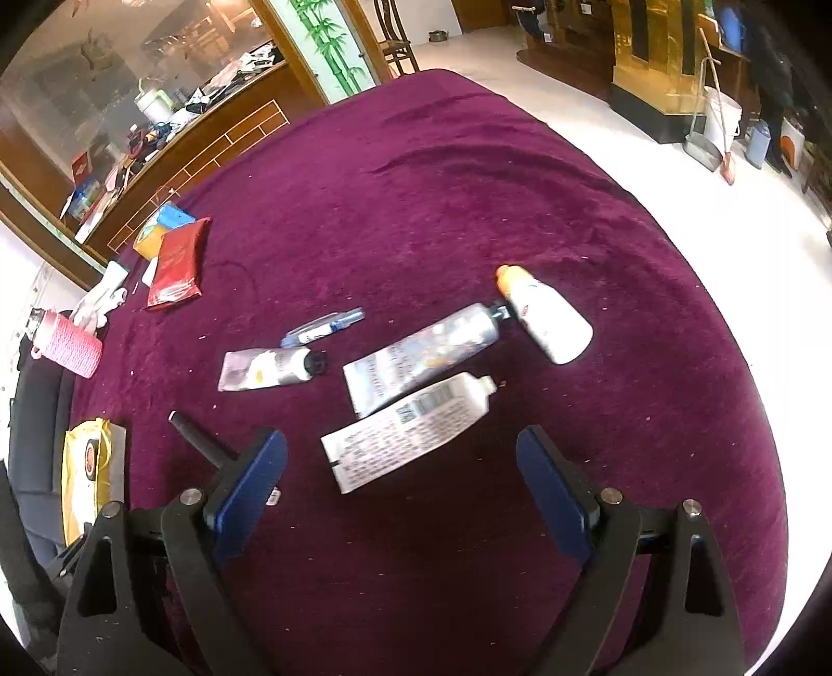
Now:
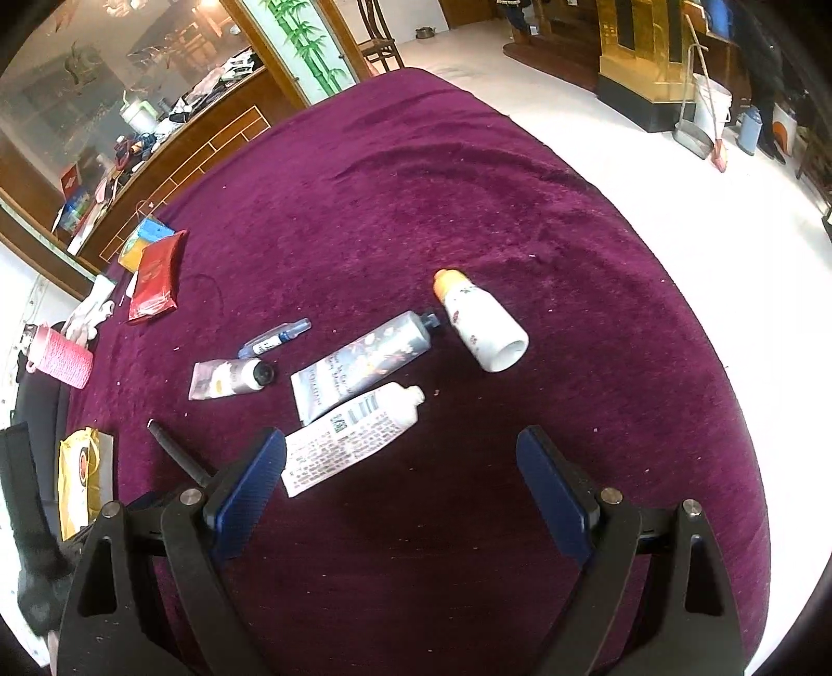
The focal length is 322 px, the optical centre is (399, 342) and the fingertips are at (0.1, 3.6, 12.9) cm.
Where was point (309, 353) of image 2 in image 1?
[363, 343]
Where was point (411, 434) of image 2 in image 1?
[480, 425]
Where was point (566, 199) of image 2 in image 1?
[612, 207]
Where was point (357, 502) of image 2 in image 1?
[418, 495]
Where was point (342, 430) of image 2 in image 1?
[409, 421]
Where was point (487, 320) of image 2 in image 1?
[556, 314]
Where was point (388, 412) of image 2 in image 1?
[464, 401]
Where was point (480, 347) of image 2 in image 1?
[551, 340]
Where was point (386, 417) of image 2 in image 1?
[460, 407]
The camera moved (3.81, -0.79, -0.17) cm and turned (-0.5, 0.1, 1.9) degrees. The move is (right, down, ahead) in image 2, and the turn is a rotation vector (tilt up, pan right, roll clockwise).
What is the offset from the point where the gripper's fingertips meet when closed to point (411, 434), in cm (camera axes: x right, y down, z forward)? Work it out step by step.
In image 1: (480, 425)
Lens distortion: small
With the camera's turn undone = (480, 425) rotated by (0.5, -0.1, -1.9) degrees = (482, 419)
Disparity in x = 482 - 411 = 71 px
Pixels from centre = 482 - 399 = 83 px
Depth = (focal length × move right - pixels from centre × move ahead) / disparity = (322 × 3.81 - 83 × (-0.17)) / 71 = (1226.82 - (-14.11)) / 71 = 1240.93 / 71 = 17.5 cm
Right of the camera ≈ 0.6 cm
Down from the camera ≈ 5.2 cm
Offset = (right, down, depth) - fingertips = (0.6, 5.2, 17.5) - (0.1, 3.6, 12.9) = (0.5, 1.6, 4.6) cm
If I closed now, would that point be between the fingertips? no
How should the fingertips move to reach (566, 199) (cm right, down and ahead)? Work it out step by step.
In image 1: (612, 207)
Lens distortion: too large to triangulate
Depth ≈ 18.8 cm
Right of the camera ≈ 11.7 cm
Down from the camera ≈ -10.0 cm
Offset = (right, down, depth) - fingertips = (11.7, -10.0, 18.8) - (0.1, 3.6, 12.9) = (11.6, -13.6, 5.9) cm
If I closed now, would that point be between the fingertips? no
